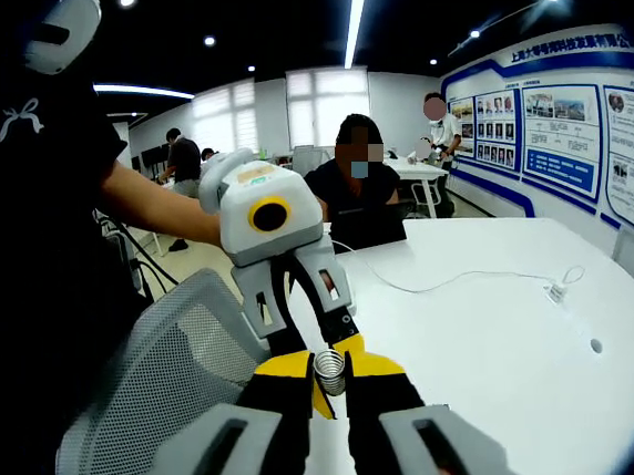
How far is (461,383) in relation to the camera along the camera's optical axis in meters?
0.22

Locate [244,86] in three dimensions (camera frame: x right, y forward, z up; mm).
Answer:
(-1564, 3975, 3146)

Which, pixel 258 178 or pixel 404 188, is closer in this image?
pixel 258 178

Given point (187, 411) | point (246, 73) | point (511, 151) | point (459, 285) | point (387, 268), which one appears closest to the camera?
point (187, 411)

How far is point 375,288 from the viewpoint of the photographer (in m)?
0.45

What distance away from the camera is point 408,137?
4068 mm

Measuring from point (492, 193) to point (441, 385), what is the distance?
11.321 ft

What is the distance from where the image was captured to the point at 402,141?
4.11m

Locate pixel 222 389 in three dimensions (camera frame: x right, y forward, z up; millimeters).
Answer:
(-134, 252, -207)

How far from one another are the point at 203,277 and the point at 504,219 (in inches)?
40.26

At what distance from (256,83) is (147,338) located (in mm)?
5108

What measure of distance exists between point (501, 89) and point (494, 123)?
536mm

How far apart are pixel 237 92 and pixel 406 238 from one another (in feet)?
16.28

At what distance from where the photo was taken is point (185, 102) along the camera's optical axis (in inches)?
162.50

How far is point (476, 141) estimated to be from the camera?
2.80 meters

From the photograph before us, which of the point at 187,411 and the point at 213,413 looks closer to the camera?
the point at 213,413

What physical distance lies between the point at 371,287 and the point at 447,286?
0.16 m

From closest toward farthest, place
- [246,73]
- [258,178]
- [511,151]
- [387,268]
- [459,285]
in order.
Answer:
[258,178]
[459,285]
[387,268]
[511,151]
[246,73]

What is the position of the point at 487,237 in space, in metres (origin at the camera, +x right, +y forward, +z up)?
(0.544, 0.605, 0.003)

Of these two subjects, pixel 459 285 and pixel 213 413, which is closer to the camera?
pixel 213 413

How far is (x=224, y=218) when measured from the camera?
14.5cm

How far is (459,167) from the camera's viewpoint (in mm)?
3548

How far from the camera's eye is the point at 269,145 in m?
4.42
